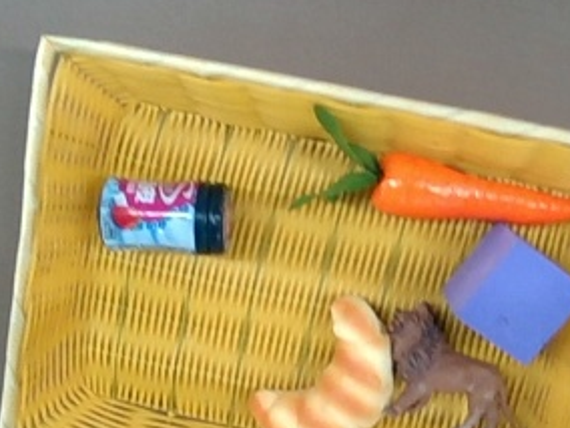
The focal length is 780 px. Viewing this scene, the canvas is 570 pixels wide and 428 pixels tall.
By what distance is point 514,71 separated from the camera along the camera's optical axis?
511 millimetres

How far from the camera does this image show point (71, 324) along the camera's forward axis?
0.556 m

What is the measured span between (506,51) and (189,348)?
0.300 metres

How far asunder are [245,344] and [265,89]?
18.8 cm

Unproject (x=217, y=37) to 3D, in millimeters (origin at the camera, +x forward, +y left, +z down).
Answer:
(530, 43, -116)

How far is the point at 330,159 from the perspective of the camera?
1.738 ft

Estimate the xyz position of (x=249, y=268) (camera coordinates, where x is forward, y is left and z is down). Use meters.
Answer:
(0.547, 0.024, 0.039)

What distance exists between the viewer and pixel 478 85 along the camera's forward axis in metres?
0.515

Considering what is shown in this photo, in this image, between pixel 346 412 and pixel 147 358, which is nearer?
pixel 346 412

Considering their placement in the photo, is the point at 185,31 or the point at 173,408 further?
the point at 173,408

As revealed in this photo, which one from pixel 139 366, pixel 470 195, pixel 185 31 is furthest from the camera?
pixel 139 366

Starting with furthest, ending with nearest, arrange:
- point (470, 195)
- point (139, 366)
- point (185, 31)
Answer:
1. point (139, 366)
2. point (185, 31)
3. point (470, 195)

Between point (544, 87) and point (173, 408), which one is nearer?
point (544, 87)

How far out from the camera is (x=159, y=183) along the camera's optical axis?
1.685ft

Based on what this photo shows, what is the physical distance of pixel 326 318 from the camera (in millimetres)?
548

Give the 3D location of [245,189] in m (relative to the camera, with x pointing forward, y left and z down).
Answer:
(0.538, 0.026, -0.016)

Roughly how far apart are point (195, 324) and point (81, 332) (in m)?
0.082

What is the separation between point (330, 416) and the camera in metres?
0.523

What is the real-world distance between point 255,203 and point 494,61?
18.5cm

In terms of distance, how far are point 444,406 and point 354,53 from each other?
0.254 metres

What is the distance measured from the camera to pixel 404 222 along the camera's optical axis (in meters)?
0.530

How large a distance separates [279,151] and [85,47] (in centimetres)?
13.9

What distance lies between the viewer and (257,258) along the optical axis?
54.6cm
